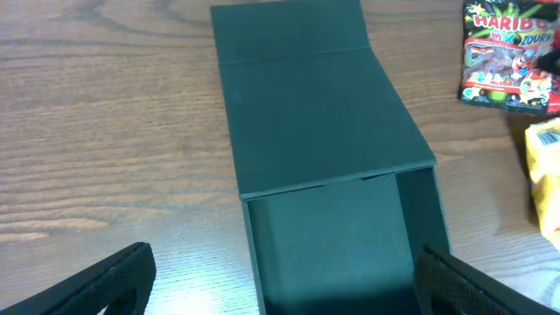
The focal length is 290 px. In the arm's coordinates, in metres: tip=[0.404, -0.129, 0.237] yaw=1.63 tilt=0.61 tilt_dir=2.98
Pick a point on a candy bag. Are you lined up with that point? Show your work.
Candy bag: at (543, 132)
Going straight down, the gripper lands at: (249, 214)
Error right in the picture ≈ 0.367 m
Error up in the picture ≈ 0.105 m
Picture right, in the arm's axes = (cos(yaw), sin(yaw)) = (cos(1.63), sin(1.63)) = (-0.059, 0.998)
Picture up, in the arm's axes = (-sin(yaw), cos(yaw)) = (-0.998, -0.059)
Move = error right * picture right + error up * picture up = 0.367 * (-0.059, 0.998) + 0.105 * (-0.998, -0.059) = (-0.126, 0.360) m
Target = tip + move = (0.404, -0.129) + (-0.126, 0.360) = (0.278, 0.231) m
Length of the move = sqrt((-0.126)^2 + 0.360^2) = 0.381 m
Lined up (within 0.02 m)? 0.381 >= 0.02, so no
